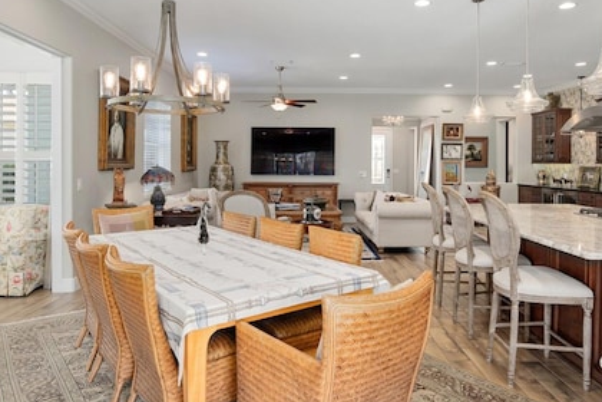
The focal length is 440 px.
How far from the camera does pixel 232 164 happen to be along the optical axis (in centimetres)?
870

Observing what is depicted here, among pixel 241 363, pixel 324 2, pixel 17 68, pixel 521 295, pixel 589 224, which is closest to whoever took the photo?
pixel 241 363

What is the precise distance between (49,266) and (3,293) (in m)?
0.44

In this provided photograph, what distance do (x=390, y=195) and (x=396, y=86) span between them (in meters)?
2.39

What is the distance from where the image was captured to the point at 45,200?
514 cm

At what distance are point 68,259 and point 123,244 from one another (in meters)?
1.91

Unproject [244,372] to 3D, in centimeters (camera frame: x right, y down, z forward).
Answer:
(-21, 62, 165)

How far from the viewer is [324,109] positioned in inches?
341

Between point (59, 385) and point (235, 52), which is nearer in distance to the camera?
point (59, 385)

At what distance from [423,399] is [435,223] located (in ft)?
6.19

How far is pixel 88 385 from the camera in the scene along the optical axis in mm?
2553

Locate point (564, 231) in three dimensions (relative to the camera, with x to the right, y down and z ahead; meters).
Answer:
(1.63, 0.19, 2.69)

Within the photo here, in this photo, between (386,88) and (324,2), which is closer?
(324,2)

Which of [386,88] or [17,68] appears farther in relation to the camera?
[386,88]

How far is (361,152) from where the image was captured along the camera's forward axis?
873cm

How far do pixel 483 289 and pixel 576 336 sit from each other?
1.50 m

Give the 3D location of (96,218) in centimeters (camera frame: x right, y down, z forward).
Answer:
(-171, 14, 371)

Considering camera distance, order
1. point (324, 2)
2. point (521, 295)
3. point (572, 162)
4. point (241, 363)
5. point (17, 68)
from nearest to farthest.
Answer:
point (241, 363), point (521, 295), point (324, 2), point (17, 68), point (572, 162)

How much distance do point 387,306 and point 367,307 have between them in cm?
8

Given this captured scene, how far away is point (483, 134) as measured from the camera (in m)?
9.63

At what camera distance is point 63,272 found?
4.33m

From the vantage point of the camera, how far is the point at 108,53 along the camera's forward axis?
189 inches

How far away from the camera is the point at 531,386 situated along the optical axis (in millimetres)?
2546
